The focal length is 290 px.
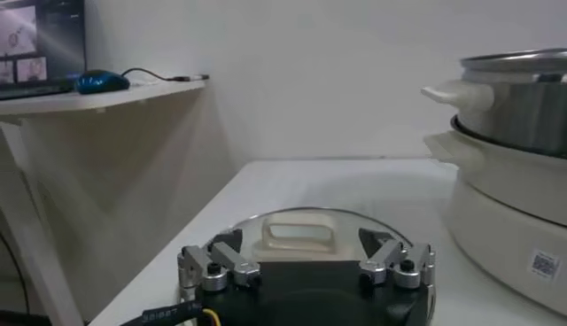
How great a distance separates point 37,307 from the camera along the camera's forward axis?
1.01 m

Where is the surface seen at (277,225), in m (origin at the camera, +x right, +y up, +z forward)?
(-0.010, -0.066, 0.323)

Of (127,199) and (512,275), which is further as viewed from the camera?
(127,199)

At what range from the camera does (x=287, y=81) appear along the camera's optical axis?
0.67m

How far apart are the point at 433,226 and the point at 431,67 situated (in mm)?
361

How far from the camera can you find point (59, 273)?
0.88m

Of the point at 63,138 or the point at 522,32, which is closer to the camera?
the point at 522,32

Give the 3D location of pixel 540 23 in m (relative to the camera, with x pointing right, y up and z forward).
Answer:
(0.470, 0.262, 0.534)

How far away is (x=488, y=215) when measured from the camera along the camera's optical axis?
0.949 ft

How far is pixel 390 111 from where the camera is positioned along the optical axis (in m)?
0.65

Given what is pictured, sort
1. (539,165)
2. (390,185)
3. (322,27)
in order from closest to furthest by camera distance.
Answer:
(539,165)
(390,185)
(322,27)

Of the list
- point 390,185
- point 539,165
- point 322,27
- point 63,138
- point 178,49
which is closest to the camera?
point 539,165

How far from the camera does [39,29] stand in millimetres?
738

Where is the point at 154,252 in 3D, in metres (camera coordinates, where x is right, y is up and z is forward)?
(-0.419, -0.277, 0.921)

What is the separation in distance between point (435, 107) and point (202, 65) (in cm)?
54.5

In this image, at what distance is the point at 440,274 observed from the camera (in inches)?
12.57

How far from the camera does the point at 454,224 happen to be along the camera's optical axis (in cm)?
35.7

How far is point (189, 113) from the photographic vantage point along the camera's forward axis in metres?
0.75

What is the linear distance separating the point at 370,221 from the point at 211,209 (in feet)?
0.89

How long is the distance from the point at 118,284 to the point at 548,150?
1190mm

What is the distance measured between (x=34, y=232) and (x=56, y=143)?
0.27m

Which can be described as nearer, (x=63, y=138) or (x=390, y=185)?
(x=390, y=185)

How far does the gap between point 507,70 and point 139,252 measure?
40.36 inches
